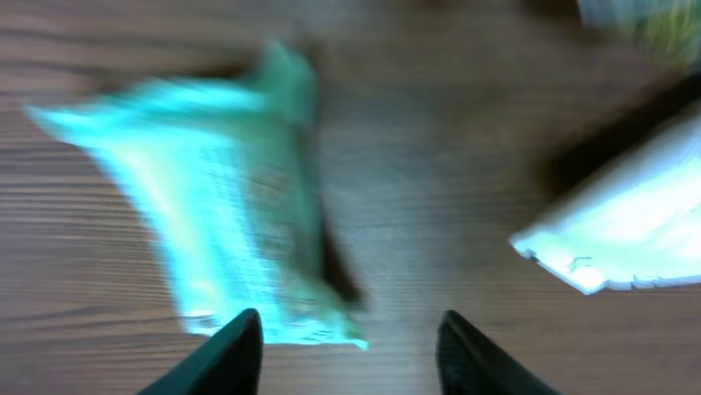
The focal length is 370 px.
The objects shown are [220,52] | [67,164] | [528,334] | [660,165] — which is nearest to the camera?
[660,165]

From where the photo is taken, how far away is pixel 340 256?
155mm

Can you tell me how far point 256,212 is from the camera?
0.375ft

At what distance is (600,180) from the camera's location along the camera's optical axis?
0.104 metres

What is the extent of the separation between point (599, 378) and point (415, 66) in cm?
18.7

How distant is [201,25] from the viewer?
0.354 feet

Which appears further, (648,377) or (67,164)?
(648,377)

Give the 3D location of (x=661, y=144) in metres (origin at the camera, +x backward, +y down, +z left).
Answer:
(-0.095, -0.014, -0.082)

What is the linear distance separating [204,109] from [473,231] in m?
0.104

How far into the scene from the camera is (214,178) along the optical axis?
104 mm

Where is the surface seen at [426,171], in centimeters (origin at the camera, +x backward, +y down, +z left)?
(-12.9, -0.9, -2.7)

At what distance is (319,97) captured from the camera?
0.384 feet

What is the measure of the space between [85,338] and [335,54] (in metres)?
0.218

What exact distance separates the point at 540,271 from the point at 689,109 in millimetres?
74

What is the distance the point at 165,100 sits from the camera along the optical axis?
0.099 metres

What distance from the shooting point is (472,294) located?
0.160 metres

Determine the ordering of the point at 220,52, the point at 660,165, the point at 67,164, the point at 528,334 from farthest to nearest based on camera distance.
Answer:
the point at 528,334
the point at 67,164
the point at 220,52
the point at 660,165

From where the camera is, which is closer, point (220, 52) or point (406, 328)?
point (220, 52)

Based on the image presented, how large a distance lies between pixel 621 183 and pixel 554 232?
0.021 m

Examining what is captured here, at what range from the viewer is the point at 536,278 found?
152mm

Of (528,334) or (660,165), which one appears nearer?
(660,165)

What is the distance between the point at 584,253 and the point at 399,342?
105 mm

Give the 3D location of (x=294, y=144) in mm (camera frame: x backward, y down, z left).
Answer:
(-119, -17, 18)
